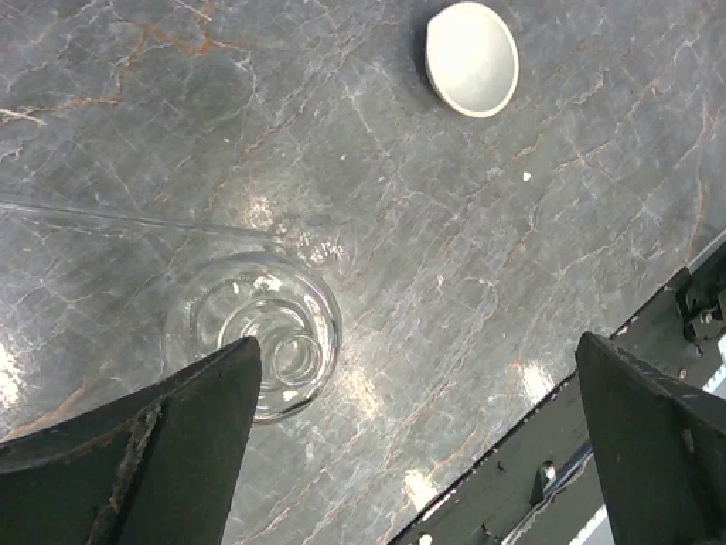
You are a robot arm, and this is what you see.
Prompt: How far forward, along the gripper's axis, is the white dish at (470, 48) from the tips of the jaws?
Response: around 234 mm

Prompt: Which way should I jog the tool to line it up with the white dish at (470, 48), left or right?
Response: right

